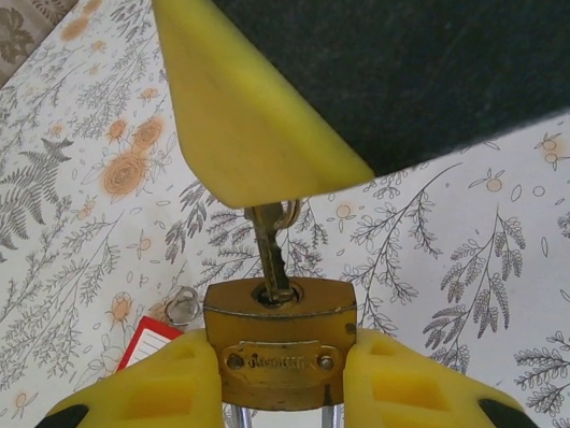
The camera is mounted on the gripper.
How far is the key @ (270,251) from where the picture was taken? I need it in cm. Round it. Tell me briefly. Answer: Close to 8 centimetres.
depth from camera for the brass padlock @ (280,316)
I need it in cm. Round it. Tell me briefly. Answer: Maybe 8 centimetres.
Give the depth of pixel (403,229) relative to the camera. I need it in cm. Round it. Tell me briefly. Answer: Close to 25 centimetres.
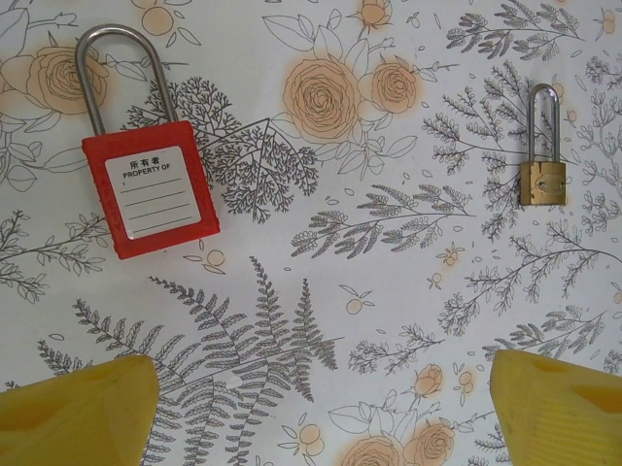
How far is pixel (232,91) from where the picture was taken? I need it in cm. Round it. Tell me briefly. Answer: Close to 17 centimetres.
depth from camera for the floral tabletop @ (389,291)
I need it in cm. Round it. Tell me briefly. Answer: Maybe 20 centimetres.
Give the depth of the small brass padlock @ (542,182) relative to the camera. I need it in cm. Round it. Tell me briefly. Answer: Close to 22 centimetres.
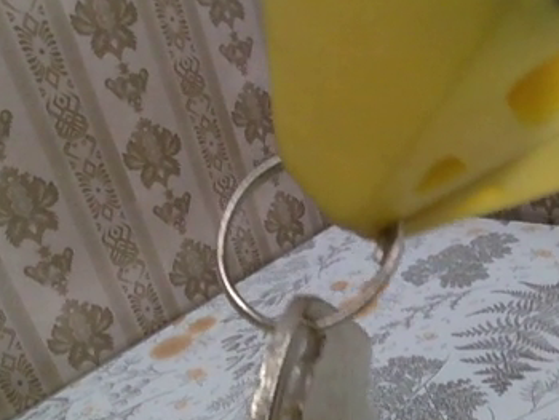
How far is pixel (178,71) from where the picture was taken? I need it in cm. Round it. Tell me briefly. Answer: Close to 69 centimetres.
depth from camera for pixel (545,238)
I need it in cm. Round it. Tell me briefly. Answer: Maybe 60 centimetres.
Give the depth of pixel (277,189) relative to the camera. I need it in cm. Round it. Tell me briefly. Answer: Close to 79 centimetres.
